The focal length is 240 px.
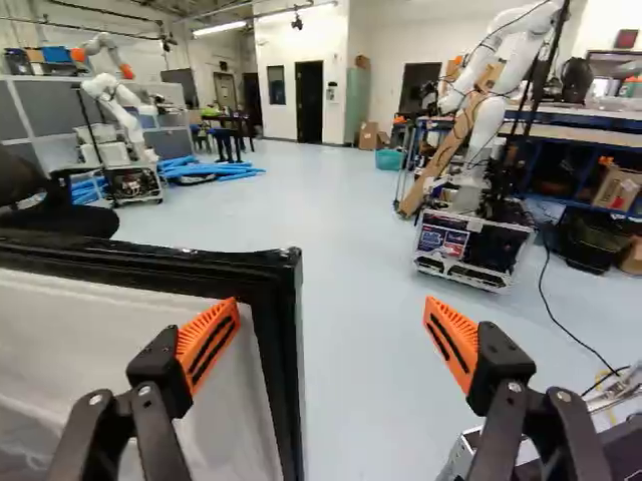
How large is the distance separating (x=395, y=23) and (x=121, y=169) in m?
7.217

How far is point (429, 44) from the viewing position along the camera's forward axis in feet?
19.295

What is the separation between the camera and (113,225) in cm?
115.8

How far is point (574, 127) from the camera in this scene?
1650 mm

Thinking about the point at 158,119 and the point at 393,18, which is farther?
the point at 393,18

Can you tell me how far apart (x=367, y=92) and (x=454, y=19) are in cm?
250.3

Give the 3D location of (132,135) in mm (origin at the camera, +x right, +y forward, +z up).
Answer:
(-1998, 2382, 1160)

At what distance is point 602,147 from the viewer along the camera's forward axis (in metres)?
1.607

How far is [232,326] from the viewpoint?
6.93 inches

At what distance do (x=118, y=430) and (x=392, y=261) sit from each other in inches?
68.37

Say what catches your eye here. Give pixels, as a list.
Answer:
- door [110,330]

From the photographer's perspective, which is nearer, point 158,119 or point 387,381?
point 387,381

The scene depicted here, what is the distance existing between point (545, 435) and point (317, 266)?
155.9 centimetres

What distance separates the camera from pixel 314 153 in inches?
230.95

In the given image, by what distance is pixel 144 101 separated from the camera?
2599 mm

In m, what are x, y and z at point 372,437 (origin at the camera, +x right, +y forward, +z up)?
(0.136, 0.771, -0.607)

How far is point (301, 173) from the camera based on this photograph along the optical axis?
4.032m

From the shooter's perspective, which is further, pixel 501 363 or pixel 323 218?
pixel 323 218
